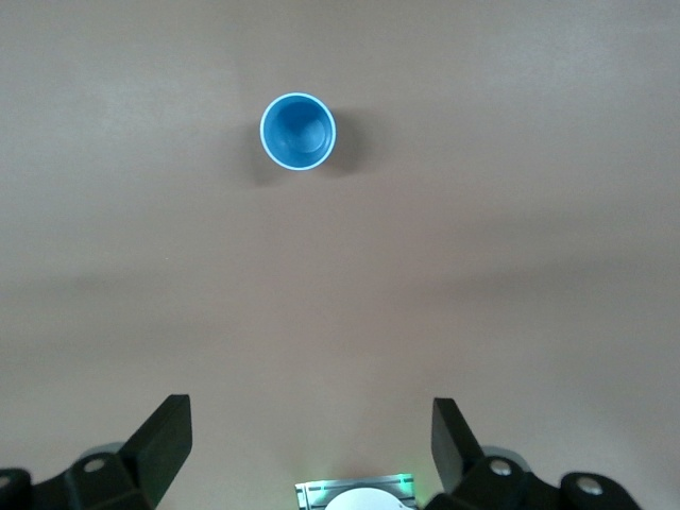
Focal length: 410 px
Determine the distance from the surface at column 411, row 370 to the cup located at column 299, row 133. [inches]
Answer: 15 inches
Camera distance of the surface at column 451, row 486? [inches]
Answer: 5 inches
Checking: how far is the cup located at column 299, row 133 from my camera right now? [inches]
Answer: 21 inches
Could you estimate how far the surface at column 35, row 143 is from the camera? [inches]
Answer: 21 inches
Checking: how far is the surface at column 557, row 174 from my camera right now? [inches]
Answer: 21 inches
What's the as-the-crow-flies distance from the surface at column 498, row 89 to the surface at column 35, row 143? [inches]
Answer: 24 inches
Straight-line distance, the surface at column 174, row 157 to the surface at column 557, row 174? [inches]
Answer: 20 inches
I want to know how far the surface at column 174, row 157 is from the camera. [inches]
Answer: 21 inches
